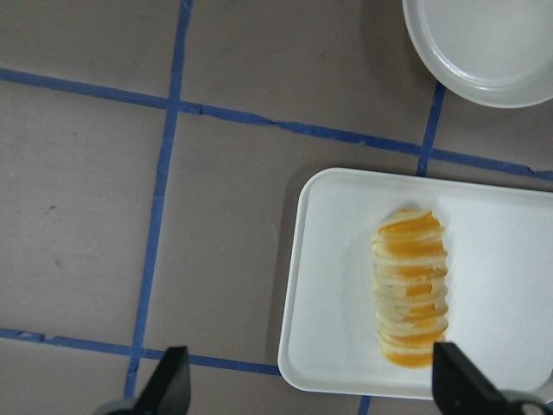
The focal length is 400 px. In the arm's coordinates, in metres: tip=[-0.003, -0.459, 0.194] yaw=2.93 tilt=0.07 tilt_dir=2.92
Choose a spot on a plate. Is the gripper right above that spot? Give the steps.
Plate: pixel (498, 238)
Going straight down, the gripper lands at: (275, 246)
Offset right in the image ≈ 0.216 m
Offset up in the image ≈ 0.001 m
Image right, in the arm's axes = (cos(yaw), sin(yaw)) = (cos(2.93), sin(2.93)) = (-0.978, 0.210)
Image up, in the arm's axes = (-sin(yaw), cos(yaw)) = (-0.210, -0.978)
Move = offset right × image right + offset up × image up = 0.216 × (-0.978, 0.210) + 0.001 × (-0.210, -0.978) = (-0.211, 0.044) m
Target = tip + move = (-0.003, -0.459) + (-0.211, 0.044) = (-0.214, -0.415) m
Length of the move = √((-0.211)² + 0.044²) = 0.216 m
Lined up (within 0.02 m)? 0.216 ≥ 0.02, so no
